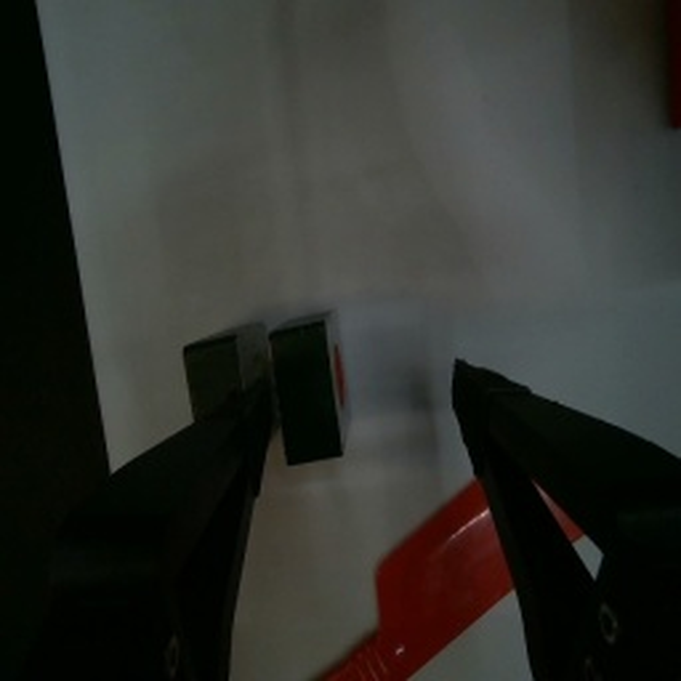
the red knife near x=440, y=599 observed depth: 182 mm.
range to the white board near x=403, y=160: 170 mm.
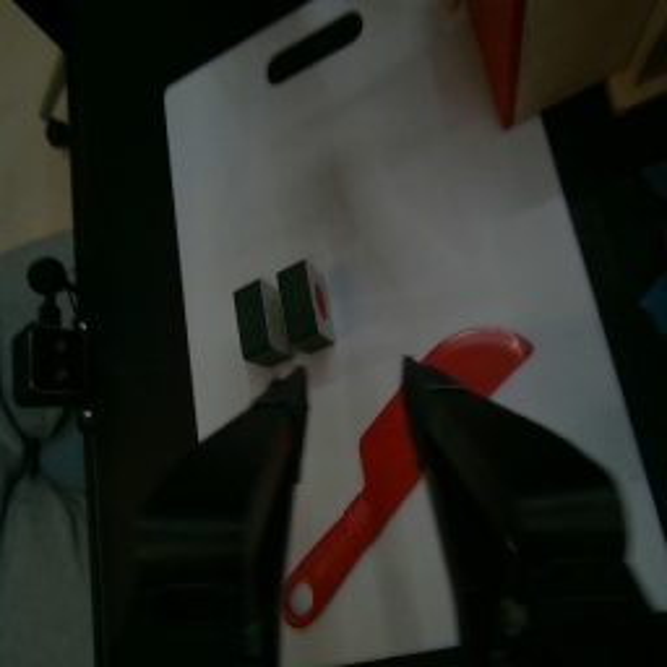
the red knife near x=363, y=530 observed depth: 251 mm.
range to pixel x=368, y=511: 252 mm.
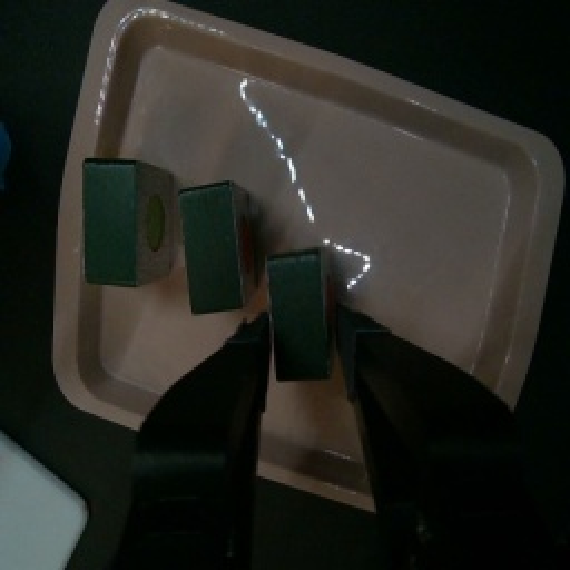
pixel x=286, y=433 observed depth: 174 mm.
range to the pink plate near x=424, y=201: 161 mm.
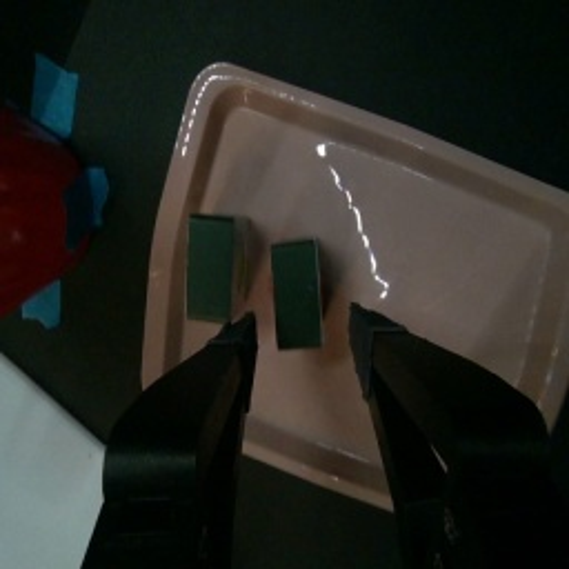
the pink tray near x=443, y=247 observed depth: 182 mm.
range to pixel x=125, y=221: 193 mm.
